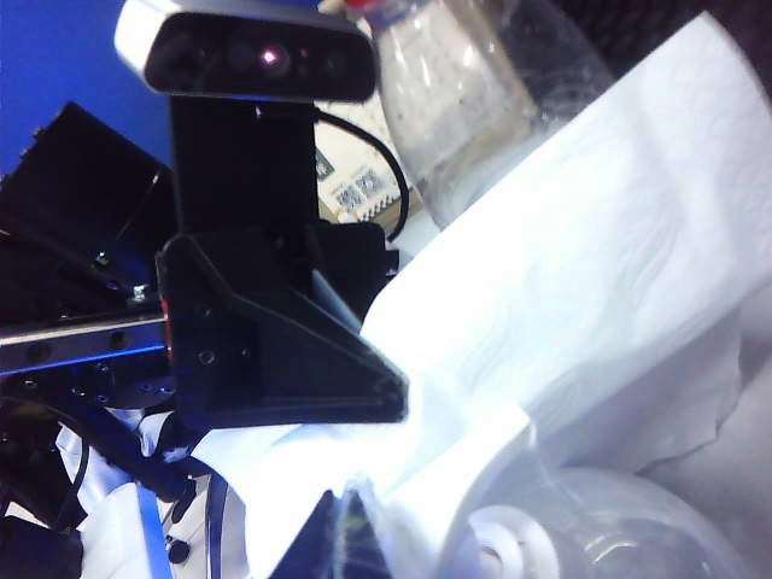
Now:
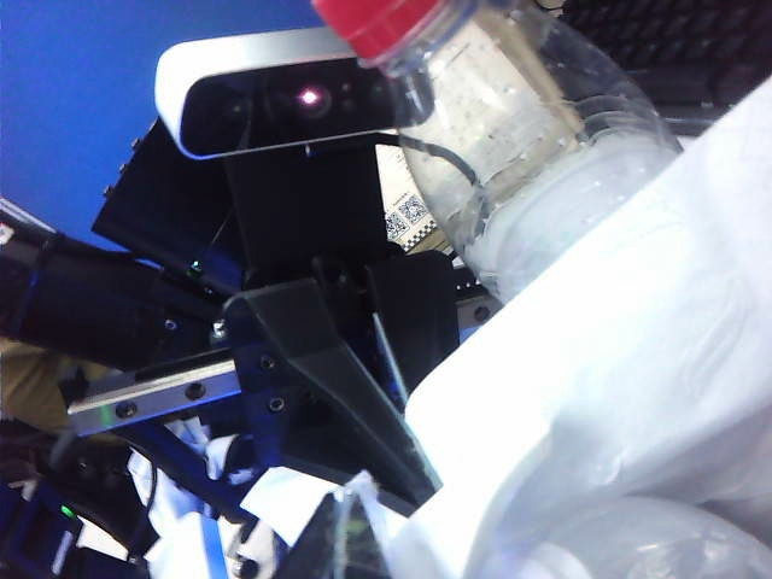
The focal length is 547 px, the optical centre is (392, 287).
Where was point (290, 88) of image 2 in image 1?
moved
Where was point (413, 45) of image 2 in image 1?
out of view
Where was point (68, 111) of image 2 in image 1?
out of view
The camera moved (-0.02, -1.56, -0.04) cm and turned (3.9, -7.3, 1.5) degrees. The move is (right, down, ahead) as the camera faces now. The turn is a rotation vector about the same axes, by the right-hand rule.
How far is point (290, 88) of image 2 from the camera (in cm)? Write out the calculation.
Same point in image 1: it moved, so can't triangulate
Depth ~ 14.6 cm
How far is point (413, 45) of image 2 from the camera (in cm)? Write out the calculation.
Same point in image 1: out of view, so can't triangulate
Depth ~ 11.3 cm
